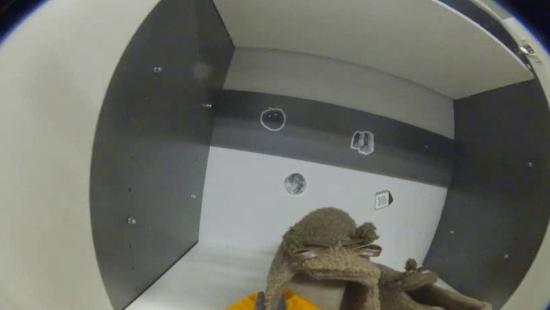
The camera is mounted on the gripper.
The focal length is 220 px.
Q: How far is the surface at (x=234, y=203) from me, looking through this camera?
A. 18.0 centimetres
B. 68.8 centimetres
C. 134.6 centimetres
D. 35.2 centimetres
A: D. 35.2 centimetres
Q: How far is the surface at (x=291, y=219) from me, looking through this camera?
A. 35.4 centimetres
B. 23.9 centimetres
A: A. 35.4 centimetres
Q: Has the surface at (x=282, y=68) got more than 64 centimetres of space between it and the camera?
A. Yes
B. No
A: B. No
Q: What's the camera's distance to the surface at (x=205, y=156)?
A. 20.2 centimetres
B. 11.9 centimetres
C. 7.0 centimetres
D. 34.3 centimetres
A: D. 34.3 centimetres
